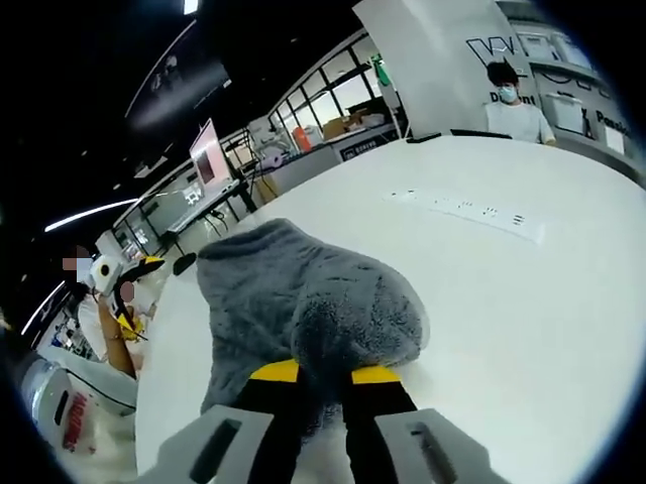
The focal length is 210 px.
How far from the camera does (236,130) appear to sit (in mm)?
4985

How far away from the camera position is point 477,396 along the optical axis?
0.09 meters

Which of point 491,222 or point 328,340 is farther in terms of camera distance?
point 491,222

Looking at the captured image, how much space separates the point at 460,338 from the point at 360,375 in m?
0.09

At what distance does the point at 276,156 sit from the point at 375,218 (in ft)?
5.97

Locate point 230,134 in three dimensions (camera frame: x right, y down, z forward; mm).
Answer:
(-2739, -3620, 4967)

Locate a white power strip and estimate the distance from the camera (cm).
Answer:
[468, 213], 23.4 cm

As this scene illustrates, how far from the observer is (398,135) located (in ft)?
6.81

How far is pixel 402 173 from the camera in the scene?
44.3 centimetres

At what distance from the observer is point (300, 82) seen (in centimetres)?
360.0

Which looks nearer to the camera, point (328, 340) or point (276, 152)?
point (328, 340)

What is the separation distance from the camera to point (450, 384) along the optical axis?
0.340 ft

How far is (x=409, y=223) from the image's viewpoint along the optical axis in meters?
0.27

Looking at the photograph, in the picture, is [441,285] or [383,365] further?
[441,285]

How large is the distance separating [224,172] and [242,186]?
93 mm

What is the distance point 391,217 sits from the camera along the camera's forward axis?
0.31 metres

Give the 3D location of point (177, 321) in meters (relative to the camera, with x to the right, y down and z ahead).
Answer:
(-0.287, 0.122, 0.327)

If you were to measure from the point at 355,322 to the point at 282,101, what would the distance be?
634.0 centimetres
